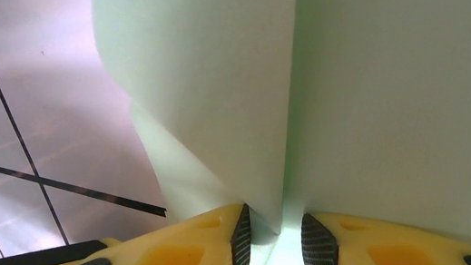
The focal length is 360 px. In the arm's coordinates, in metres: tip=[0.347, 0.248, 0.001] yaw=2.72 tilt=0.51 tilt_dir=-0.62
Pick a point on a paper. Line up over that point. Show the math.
Paper: pixel (397, 48)
Spot straight below the gripper: (286, 220)
Error right in the picture ≈ 0.024 m
Error up in the picture ≈ 0.049 m
Picture right, in the arm's axes = (cos(yaw), sin(yaw)) = (cos(2.72), sin(2.72)) = (-0.912, 0.409)
Picture up, in the arm's axes = (-sin(yaw), cos(yaw)) = (-0.409, -0.912)
Move = error right × picture right + error up × picture up = 0.024 × (-0.912, 0.409) + 0.049 × (-0.409, -0.912) = (-0.042, -0.035) m
New position = tip + move = (0.347, 0.248) + (-0.042, -0.035) = (0.305, 0.213) m
Distance to move = √((-0.042)² + (-0.035)²) = 0.055 m
Lined up before moving (within 0.02 m)? 0.055 ≥ 0.02, so no
